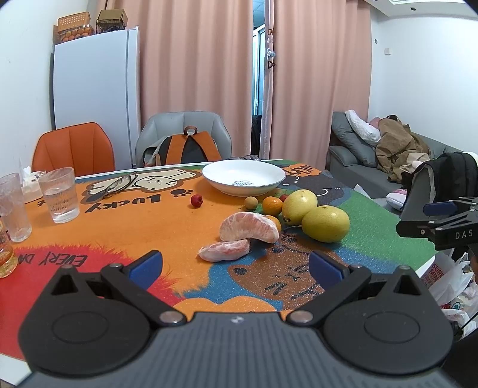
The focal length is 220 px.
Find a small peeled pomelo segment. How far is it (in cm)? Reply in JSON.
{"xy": [241, 225], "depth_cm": 32.3}
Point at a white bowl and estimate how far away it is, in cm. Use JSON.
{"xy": [236, 177], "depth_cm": 58.1}
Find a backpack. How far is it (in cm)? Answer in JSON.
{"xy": [198, 147], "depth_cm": 97.2}
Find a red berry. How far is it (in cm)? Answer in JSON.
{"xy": [196, 200], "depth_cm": 43.6}
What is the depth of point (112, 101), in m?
1.011
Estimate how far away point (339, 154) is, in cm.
204.7
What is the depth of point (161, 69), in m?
1.413
